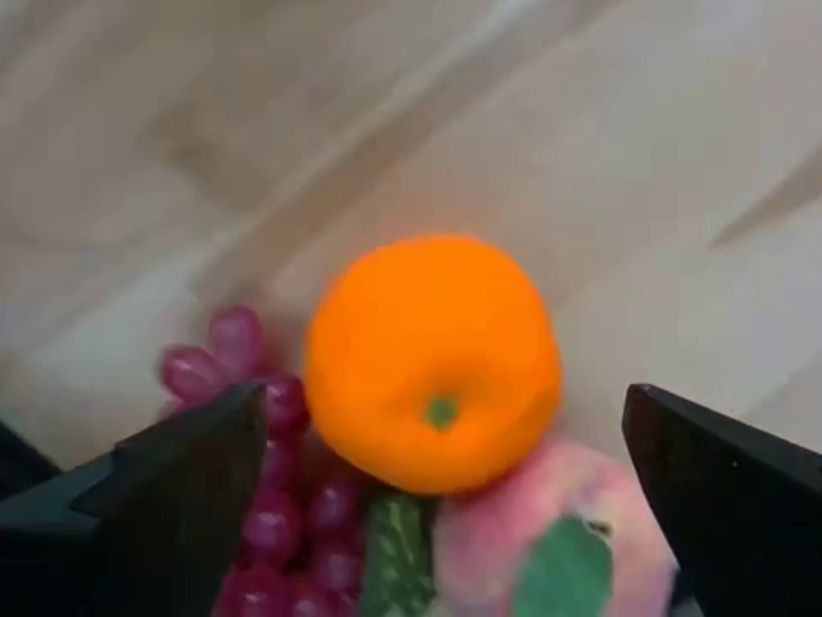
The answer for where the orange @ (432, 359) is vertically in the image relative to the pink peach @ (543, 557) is up.
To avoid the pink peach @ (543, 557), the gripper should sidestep left.
